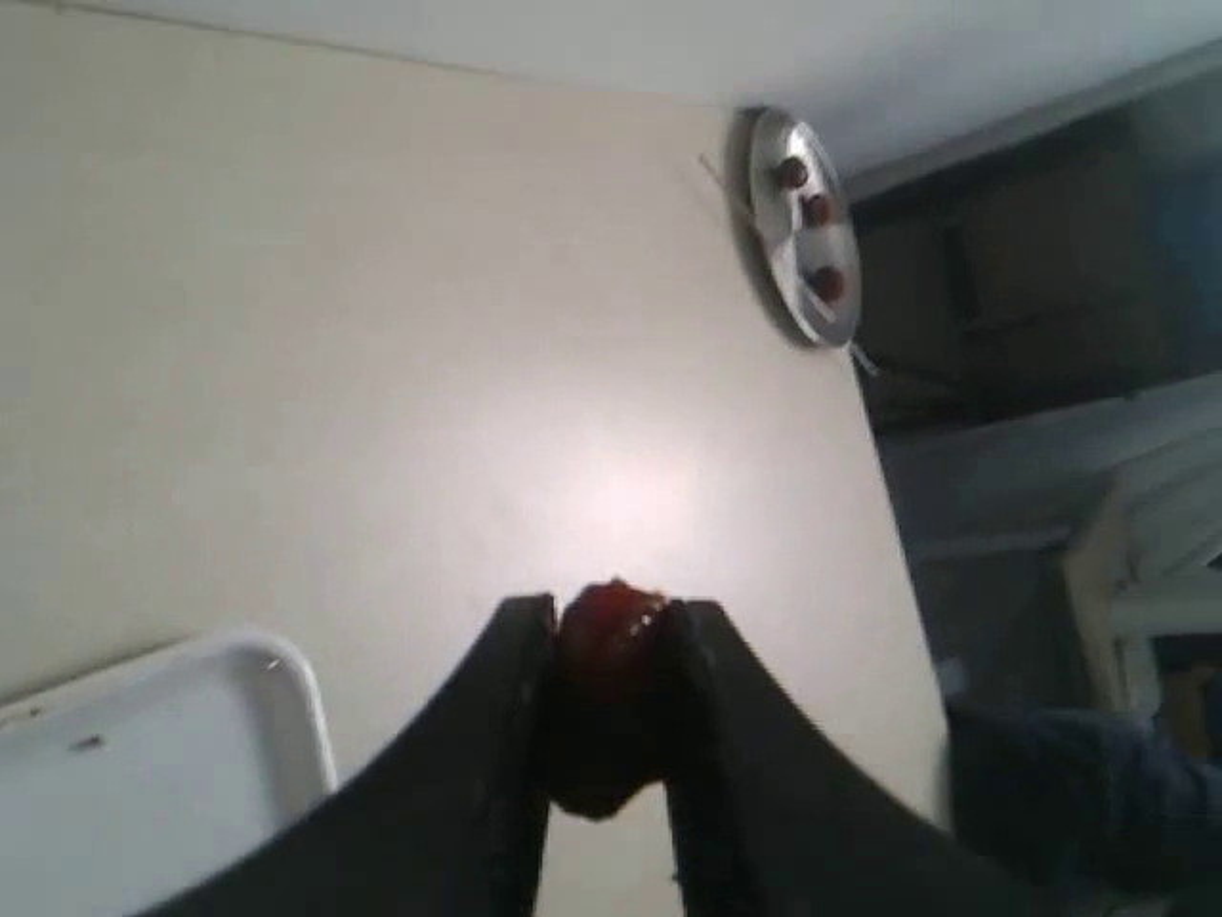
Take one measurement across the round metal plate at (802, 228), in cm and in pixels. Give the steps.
Physical span ≈ 20.2 cm
Edge pixels: (774, 109), (833, 347)
Apparent span = √((833 − 774)² + (347 − 109)²) = 245 px
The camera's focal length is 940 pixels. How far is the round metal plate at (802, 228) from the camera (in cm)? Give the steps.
Depth = focal length × physical span / apparent span = 940 × 20.2 / 245 = 77.5 cm
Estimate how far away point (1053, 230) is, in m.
3.251
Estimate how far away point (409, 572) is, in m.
0.381
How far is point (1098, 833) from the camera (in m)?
0.786
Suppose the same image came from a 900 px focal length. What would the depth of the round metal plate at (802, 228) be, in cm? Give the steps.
Depth = focal length × physical span / apparent span = 900 × 20.2 / 245 = 74.2 cm
